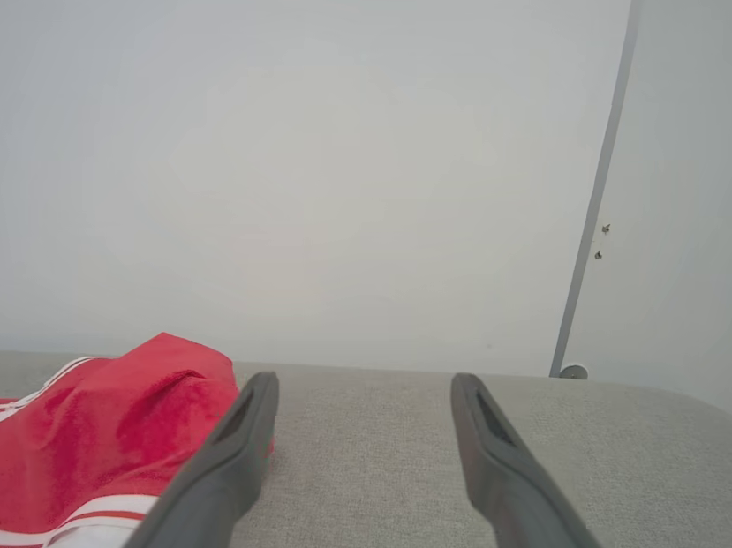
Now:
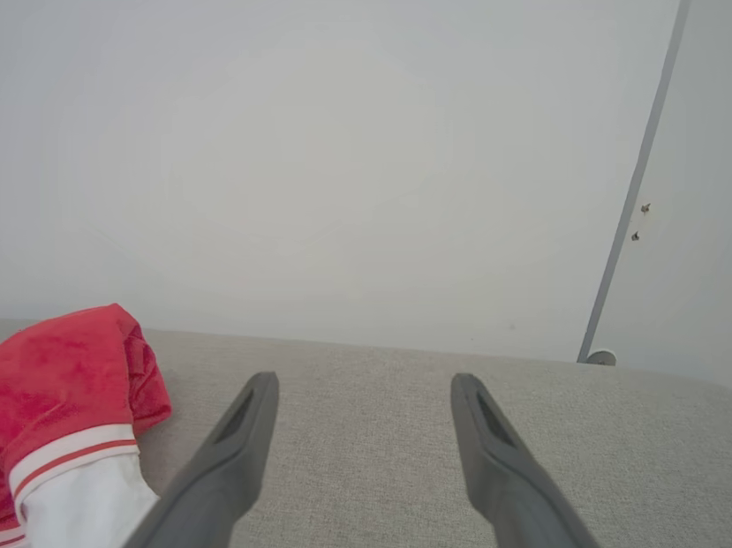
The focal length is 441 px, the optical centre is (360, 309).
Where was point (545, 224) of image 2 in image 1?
[512, 245]
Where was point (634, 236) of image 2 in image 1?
[597, 254]
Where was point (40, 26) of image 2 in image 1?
[20, 64]
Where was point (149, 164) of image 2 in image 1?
[128, 195]
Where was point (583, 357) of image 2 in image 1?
[555, 372]
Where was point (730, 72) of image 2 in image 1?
[677, 100]
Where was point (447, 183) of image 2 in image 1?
[417, 208]
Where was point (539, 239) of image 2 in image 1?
[508, 259]
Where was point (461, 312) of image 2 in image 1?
[436, 332]
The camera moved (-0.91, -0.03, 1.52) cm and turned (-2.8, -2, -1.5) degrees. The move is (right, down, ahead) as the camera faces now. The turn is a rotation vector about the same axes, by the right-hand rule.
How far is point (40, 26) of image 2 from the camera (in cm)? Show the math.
Match in image 1: (20, 64)
Lens distortion: too large to triangulate
Depth by eye ≈ 50.0 cm
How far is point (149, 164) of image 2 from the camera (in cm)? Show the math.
Match in image 1: (128, 195)
Lens distortion: small
Without the rotation = (128, 195) rotated by (2.8, 2, 1.5) degrees = (148, 168)
Parallax in y = 168 - 164 = 4 px, too small to triangulate
Depth by eye ≈ 56.3 cm
